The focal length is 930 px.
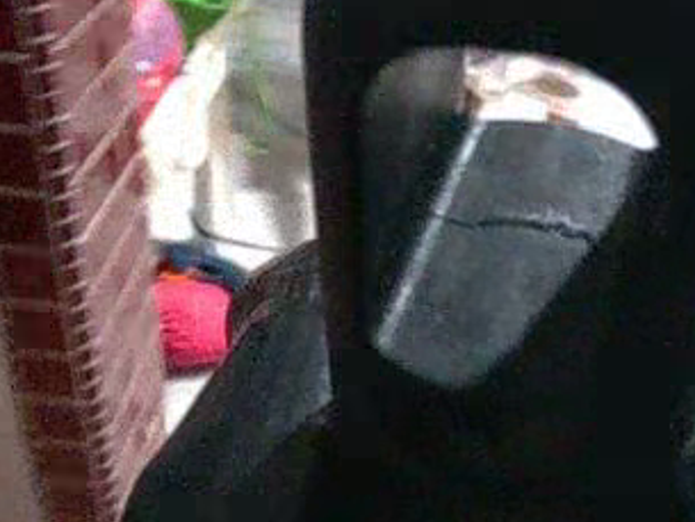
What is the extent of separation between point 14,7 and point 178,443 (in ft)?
1.774

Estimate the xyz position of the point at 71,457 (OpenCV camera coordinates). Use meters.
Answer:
(-0.228, 0.162, 0.789)

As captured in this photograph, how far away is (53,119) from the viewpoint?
1.965ft

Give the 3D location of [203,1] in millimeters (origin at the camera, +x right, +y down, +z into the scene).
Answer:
(-170, -310, 1106)

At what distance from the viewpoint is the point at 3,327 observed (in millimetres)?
712

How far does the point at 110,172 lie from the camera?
72.0cm

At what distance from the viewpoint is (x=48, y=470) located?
0.807 m

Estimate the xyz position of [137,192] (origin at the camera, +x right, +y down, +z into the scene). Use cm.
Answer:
(-17.7, -5.8, 79.5)

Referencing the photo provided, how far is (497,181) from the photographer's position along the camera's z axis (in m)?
0.070

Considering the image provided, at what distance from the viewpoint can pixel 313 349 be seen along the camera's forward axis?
71 millimetres

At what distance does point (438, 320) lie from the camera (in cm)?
6.2

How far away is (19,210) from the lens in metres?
0.640

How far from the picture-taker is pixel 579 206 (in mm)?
66
